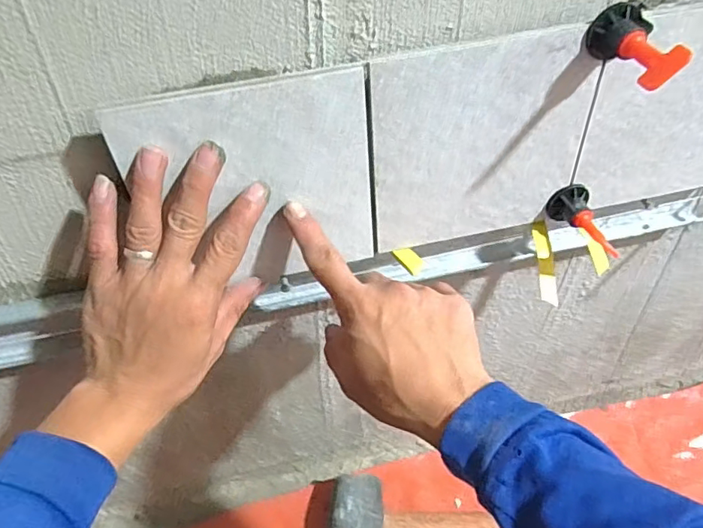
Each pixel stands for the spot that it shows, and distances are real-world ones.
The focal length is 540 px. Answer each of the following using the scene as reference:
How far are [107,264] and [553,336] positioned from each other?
1.516 ft

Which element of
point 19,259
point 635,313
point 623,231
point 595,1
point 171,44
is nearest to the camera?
point 171,44

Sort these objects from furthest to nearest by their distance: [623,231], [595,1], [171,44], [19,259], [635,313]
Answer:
[635,313] > [623,231] > [19,259] > [595,1] > [171,44]

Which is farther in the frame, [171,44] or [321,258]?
[321,258]

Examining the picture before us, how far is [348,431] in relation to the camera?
641 mm

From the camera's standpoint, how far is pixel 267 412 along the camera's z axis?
57.8 centimetres

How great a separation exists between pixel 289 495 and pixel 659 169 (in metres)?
0.54

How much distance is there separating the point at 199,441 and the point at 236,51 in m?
0.44

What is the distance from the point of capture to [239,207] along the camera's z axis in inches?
12.96

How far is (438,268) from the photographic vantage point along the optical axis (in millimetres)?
456

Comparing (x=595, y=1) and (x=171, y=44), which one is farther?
(x=595, y=1)

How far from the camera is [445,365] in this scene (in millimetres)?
306

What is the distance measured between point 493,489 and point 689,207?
35.5 centimetres

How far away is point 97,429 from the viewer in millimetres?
306

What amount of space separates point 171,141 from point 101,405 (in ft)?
0.52

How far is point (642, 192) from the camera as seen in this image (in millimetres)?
426

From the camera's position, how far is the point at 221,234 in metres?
0.33

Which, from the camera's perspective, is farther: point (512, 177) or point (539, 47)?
point (512, 177)

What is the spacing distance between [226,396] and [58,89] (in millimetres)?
339

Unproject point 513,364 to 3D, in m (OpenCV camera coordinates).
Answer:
(0.183, 0.114, 0.611)

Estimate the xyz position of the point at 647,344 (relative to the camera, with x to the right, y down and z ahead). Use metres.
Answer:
(0.352, 0.095, 0.641)

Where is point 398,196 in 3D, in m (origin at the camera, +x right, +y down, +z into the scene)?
(0.032, -0.046, 0.371)

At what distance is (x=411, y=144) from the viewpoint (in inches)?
13.57
